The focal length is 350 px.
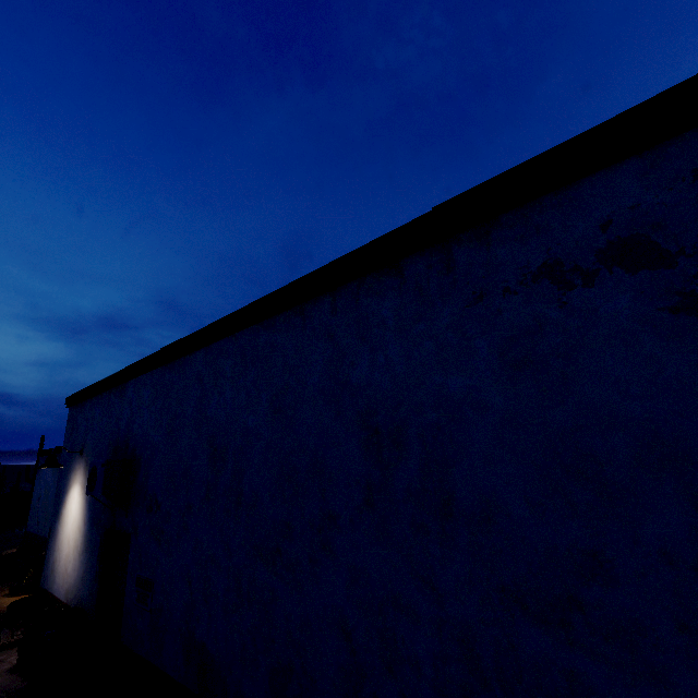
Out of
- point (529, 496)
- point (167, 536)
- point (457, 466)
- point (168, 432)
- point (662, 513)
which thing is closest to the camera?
point (662, 513)

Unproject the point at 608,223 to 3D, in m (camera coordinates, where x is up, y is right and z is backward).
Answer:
(0.78, 1.60, -2.15)

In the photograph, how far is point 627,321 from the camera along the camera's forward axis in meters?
2.00

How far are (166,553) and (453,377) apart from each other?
4.64 meters

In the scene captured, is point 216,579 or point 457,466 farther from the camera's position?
point 216,579

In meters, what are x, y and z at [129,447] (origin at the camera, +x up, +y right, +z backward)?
(-1.74, -3.87, -6.15)

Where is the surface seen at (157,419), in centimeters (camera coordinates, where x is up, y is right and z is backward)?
(-114, -309, -564)

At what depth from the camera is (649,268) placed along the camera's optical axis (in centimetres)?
198

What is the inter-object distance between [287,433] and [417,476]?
1.53m

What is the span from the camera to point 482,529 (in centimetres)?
229

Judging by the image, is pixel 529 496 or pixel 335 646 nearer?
pixel 529 496

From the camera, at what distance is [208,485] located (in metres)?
4.37

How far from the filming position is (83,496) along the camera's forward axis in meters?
7.17

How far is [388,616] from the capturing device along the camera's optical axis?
8.46ft

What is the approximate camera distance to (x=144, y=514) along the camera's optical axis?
5.33 meters

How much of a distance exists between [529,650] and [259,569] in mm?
2525

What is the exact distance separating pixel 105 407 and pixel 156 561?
153 inches

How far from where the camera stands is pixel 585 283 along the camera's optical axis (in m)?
2.17

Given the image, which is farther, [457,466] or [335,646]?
[335,646]

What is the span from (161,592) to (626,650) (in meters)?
5.10

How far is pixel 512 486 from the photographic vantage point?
2.22 metres

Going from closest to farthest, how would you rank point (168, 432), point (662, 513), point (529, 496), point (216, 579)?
point (662, 513) → point (529, 496) → point (216, 579) → point (168, 432)

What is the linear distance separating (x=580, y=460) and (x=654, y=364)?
657 millimetres
